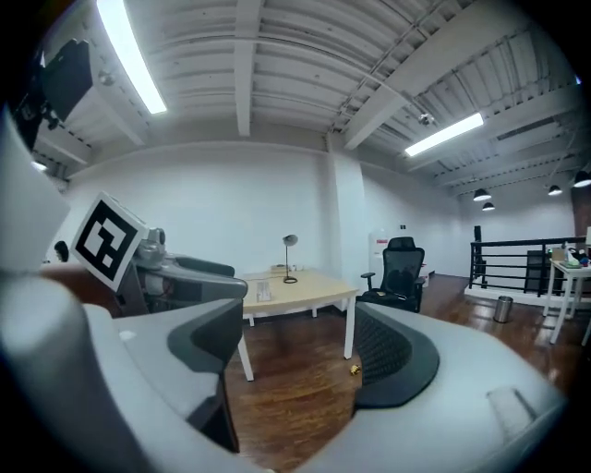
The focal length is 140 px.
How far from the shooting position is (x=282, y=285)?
3.992ft

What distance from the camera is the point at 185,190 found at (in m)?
1.55

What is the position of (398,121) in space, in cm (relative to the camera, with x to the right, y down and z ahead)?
(154.7, -174.3, 148.9)

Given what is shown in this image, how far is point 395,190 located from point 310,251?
224.8cm

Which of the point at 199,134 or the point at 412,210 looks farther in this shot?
the point at 412,210

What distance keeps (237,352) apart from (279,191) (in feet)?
6.52

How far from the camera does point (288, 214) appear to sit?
1896mm

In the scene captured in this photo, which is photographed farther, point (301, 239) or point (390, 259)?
point (301, 239)

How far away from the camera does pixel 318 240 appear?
199.1cm

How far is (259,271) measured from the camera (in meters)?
1.78

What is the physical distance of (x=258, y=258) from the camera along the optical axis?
177.9 cm

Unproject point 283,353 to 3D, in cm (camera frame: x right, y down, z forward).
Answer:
(-13.8, 119.0, 117.5)

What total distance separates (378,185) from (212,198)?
109.17 inches

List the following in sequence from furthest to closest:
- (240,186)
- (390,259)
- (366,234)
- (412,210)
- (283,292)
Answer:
(412,210) → (366,234) → (240,186) → (390,259) → (283,292)

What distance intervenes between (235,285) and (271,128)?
233.6cm

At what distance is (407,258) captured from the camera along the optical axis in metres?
1.32

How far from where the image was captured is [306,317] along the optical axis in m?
1.91

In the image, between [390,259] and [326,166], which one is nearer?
[390,259]

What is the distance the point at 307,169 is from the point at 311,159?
208mm

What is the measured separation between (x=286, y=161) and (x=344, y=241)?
142.2 cm

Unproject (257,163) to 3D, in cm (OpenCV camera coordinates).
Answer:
(-55.4, -101.1, 180.3)

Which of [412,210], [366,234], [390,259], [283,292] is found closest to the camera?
[283,292]

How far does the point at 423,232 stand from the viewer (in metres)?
2.69
